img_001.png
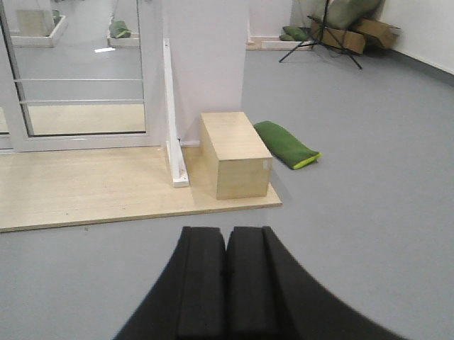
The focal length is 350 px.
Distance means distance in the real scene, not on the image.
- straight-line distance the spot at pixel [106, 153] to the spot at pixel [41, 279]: 0.8 metres
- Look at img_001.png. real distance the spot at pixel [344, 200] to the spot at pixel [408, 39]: 3.1 metres
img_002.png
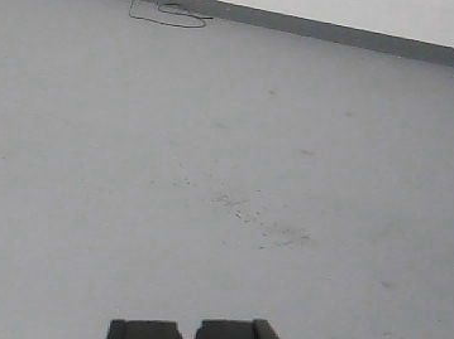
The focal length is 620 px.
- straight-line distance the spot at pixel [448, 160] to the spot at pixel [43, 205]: 1.5 metres
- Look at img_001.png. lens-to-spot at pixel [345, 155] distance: 2.0 metres
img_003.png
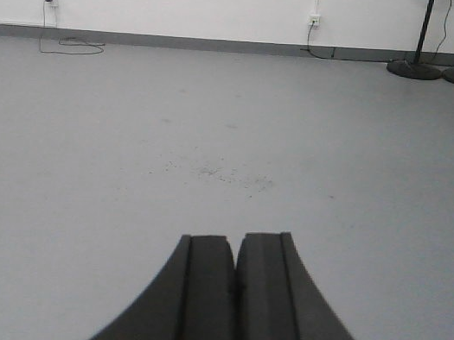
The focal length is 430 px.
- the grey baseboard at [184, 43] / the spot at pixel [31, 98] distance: 1.5 metres
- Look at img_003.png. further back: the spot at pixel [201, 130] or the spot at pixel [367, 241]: the spot at pixel [201, 130]
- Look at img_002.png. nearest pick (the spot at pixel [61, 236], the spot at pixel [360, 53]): the spot at pixel [61, 236]
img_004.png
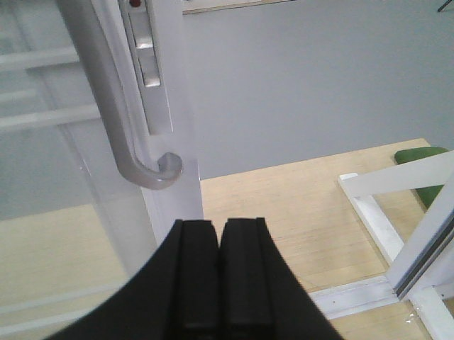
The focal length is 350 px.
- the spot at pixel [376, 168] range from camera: 1.4 metres
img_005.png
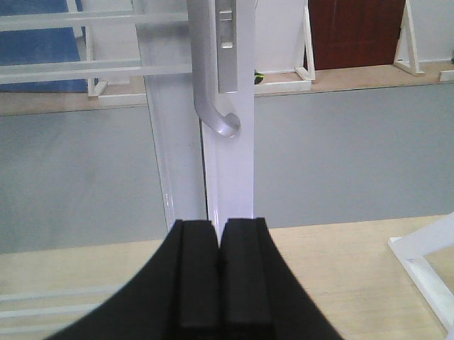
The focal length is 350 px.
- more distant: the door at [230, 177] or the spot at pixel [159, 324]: the door at [230, 177]
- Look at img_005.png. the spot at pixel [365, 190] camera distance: 1.6 metres
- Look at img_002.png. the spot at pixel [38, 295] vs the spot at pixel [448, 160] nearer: the spot at pixel [38, 295]
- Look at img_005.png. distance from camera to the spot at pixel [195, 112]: 0.5 metres
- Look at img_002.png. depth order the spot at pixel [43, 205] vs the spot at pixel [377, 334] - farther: the spot at pixel [43, 205]
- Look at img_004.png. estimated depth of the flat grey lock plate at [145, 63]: 0.3 metres
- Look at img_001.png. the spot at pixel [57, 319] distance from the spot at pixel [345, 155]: 1.6 metres
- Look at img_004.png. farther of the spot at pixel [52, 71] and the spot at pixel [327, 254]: the spot at pixel [327, 254]
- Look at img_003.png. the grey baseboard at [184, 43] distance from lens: 3.6 metres
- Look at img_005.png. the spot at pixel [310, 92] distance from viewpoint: 2.8 metres
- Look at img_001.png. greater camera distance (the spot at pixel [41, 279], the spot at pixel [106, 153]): the spot at pixel [106, 153]
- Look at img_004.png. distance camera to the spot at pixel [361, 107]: 1.7 metres
